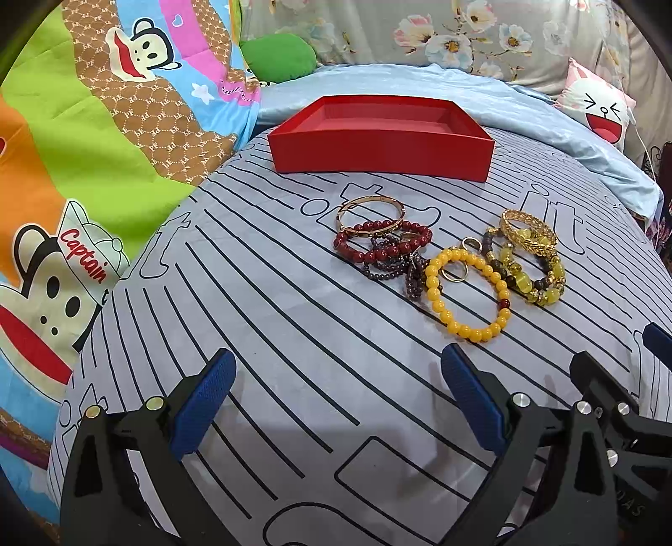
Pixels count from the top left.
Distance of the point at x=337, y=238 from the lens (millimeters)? about 185 mm
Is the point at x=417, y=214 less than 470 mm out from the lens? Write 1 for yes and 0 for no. 1
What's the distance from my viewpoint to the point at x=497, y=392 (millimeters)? about 69 mm
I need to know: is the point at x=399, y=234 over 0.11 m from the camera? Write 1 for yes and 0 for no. 1
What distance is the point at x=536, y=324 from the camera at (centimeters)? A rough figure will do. about 13 cm
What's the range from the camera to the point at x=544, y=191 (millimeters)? about 223 mm
